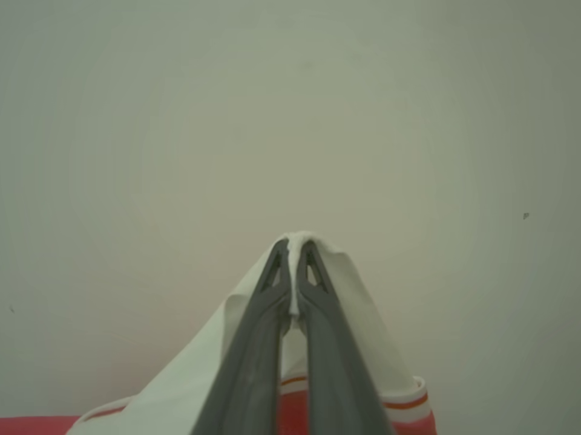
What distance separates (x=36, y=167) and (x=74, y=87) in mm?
96

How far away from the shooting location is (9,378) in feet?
1.175

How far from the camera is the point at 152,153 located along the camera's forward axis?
30.6 cm

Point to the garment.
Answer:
(190,374)

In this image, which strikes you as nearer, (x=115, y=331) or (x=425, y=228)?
(x=425, y=228)

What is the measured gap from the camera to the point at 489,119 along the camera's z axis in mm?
265

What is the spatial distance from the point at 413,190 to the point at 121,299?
0.327 meters

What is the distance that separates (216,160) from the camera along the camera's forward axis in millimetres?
299

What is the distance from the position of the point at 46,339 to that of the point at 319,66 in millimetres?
426

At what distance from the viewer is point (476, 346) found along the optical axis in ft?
0.951

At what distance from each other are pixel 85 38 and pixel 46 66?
0.175ft

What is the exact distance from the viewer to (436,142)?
0.273 meters

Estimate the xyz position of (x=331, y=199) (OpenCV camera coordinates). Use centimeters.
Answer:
(4.1, -1.8, 29.0)

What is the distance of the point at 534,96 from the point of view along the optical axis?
10.17 inches

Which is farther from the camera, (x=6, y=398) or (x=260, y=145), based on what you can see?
(x=6, y=398)

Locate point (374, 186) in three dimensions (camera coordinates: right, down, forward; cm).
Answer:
(8.1, -3.0, 28.4)

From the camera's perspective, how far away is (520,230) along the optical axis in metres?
0.273

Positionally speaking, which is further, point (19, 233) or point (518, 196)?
point (19, 233)
